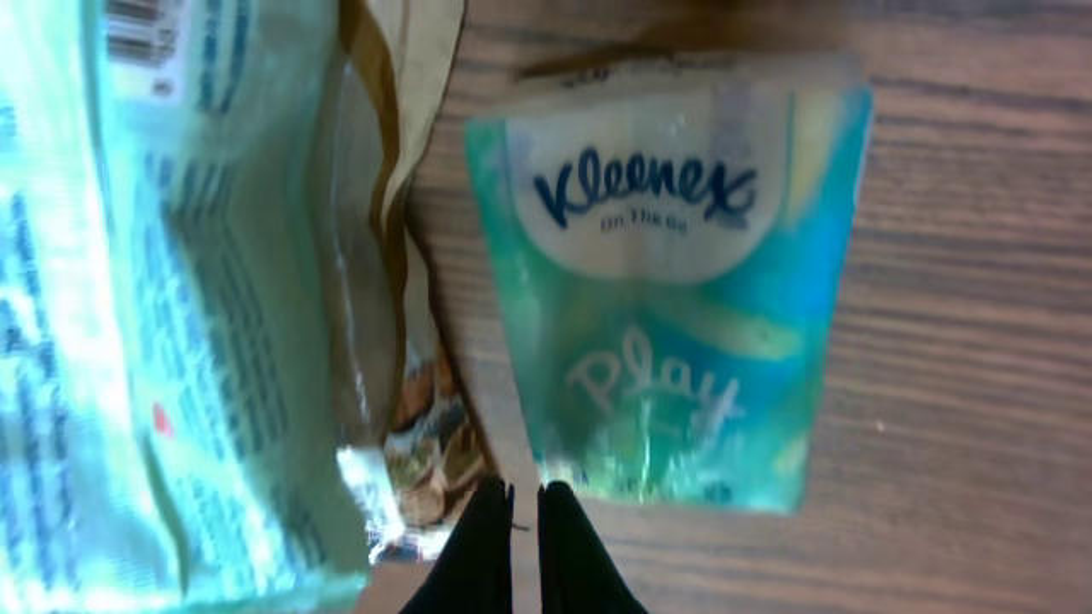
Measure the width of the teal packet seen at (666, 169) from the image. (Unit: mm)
Probably around 49 mm.
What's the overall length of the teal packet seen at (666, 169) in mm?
Around 71 mm, longest side.
